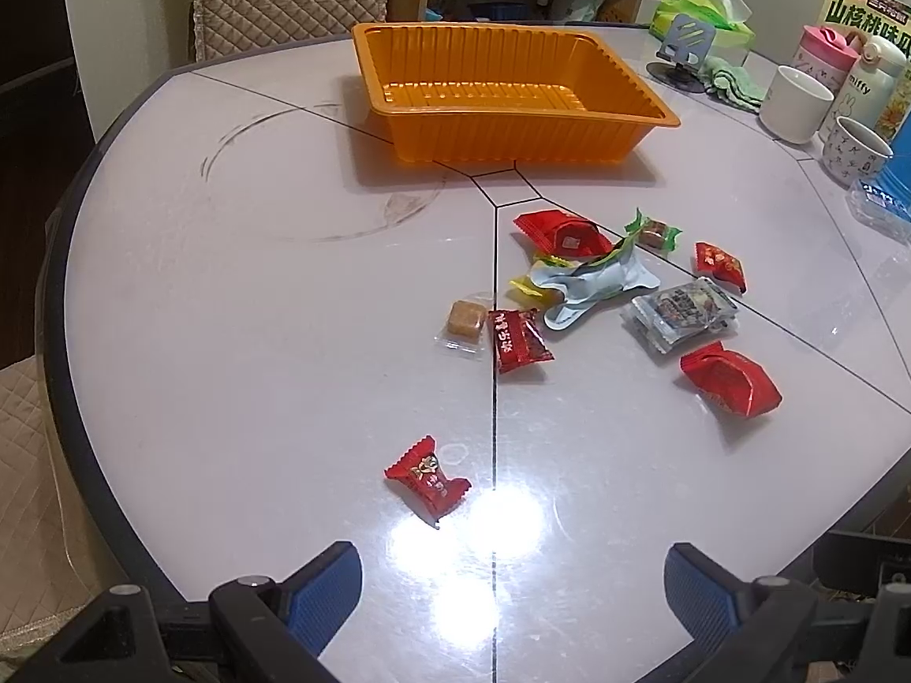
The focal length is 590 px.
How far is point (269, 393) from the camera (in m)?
0.327
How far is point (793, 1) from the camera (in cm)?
113.5
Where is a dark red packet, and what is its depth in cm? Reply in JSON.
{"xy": [517, 341], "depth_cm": 36.5}
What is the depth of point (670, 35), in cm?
64.8
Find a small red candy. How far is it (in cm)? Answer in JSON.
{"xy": [416, 469], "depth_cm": 30.1}
